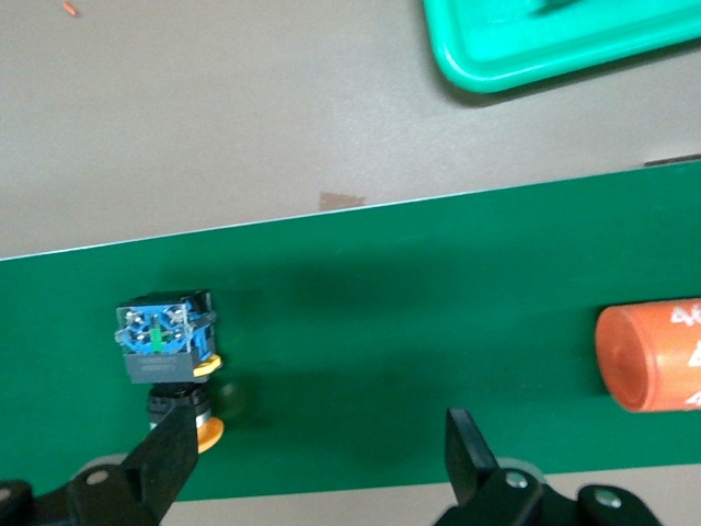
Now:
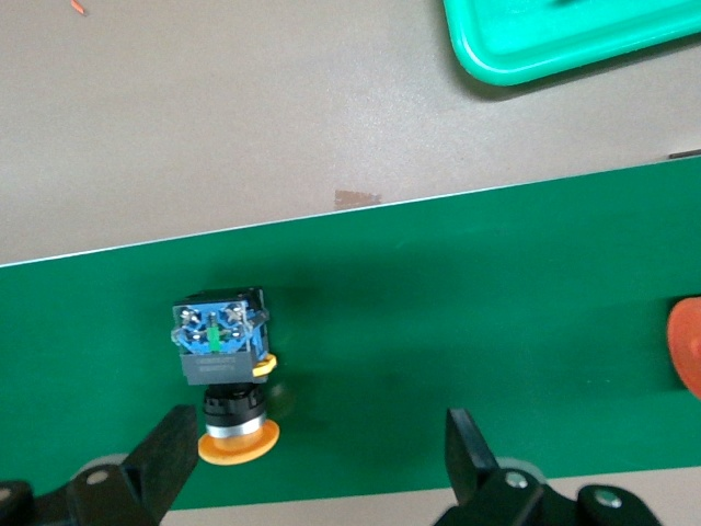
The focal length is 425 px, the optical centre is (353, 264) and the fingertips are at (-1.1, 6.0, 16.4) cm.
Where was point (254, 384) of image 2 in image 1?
[196, 383]
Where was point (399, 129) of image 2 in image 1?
[382, 134]
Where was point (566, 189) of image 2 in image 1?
[546, 193]
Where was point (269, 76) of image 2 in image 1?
[257, 79]
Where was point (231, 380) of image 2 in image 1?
[173, 380]
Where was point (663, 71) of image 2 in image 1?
[640, 81]
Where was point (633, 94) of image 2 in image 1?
[612, 103]
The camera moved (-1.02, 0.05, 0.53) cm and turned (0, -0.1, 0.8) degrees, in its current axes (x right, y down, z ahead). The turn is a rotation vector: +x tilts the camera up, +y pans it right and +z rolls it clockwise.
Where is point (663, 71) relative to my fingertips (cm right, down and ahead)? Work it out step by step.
Same point in image 1: (640, 81)
Lens distortion: small
Corrected for the turn = (640, 81) rotated by (0, 0.1, -0.8) degrees = (638, 77)
Disparity in x = 638 − 663 = -25 px
Pixels from centre = 638 − 353 = 285 px
Depth = (focal length × move right − pixels from centre × move ahead) / disparity = (425 × (-1.02) − 285 × 0.53) / (-25) = (-433.5 − 151.05) / (-25) = -584.55 / (-25) = 23.4 cm
Right of the camera ≈ 17.3 cm
Down from the camera ≈ -10.8 cm
From the fingertips = (right, down, depth) − fingertips = (17.3, -10.8, 23.4) − (-1.1, 6.0, 16.4) = (18.4, -16.8, 7.0) cm
Between the fingers? no
